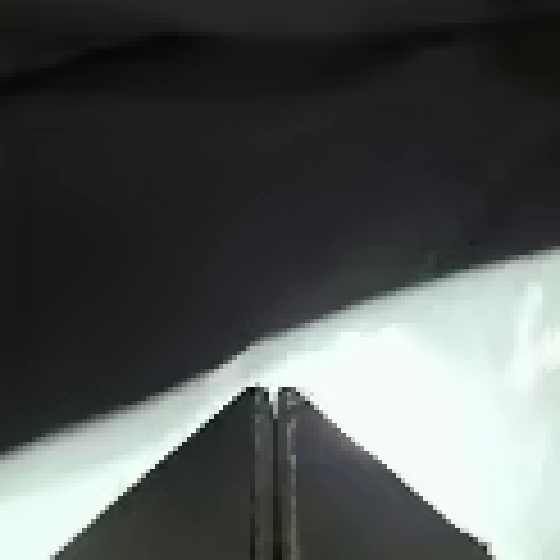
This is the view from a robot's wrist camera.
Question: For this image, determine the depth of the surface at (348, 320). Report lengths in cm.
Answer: It's 35.5 cm away.

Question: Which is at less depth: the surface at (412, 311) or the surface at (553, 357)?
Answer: The surface at (412, 311) is closest.

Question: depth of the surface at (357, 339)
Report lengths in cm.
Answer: Approximately 35.8 cm.

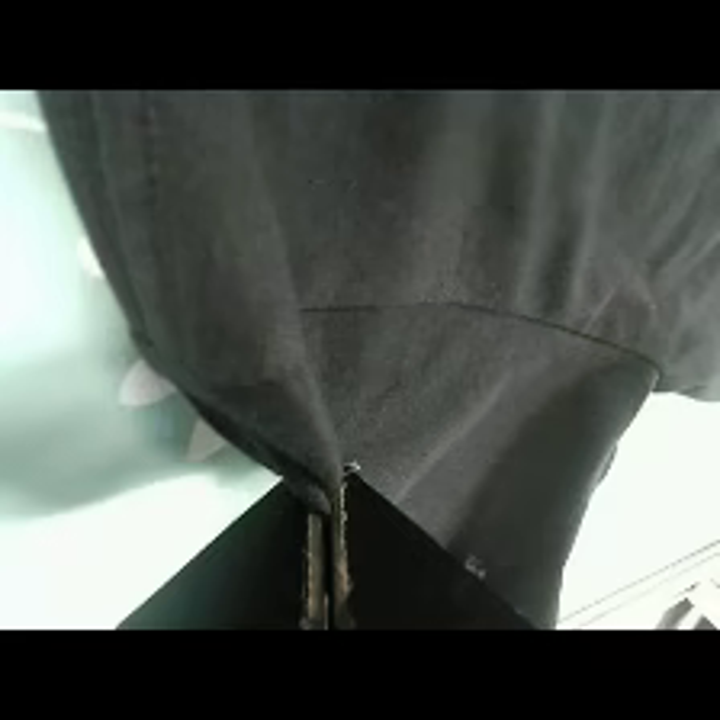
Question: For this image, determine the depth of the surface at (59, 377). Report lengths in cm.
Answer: It's 12.7 cm away.

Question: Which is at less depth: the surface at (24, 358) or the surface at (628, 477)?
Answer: The surface at (24, 358) is closest.

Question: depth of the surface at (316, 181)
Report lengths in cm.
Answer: Approximately 14.4 cm.

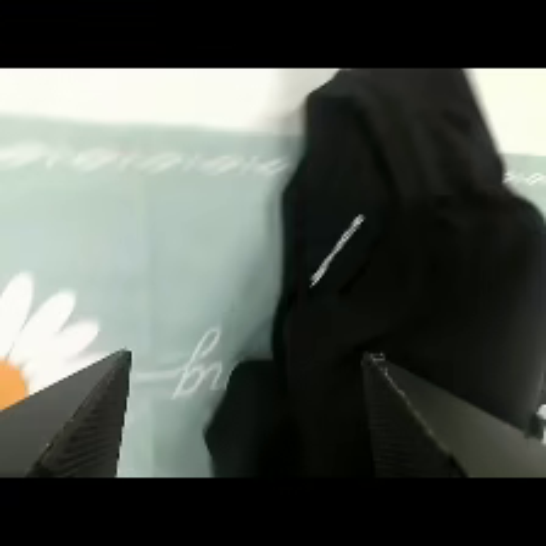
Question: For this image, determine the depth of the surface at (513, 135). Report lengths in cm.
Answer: It's 44.7 cm away.

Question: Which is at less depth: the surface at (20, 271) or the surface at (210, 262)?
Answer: The surface at (20, 271) is closest.

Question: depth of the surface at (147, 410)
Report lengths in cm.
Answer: Approximately 30.9 cm.

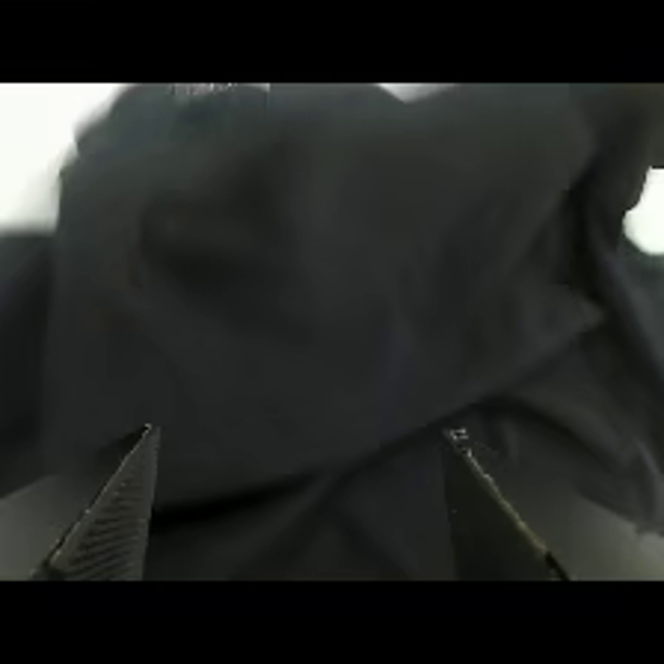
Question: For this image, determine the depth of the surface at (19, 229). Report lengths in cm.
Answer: It's 26.2 cm away.

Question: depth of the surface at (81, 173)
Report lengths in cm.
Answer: Approximately 27.3 cm.

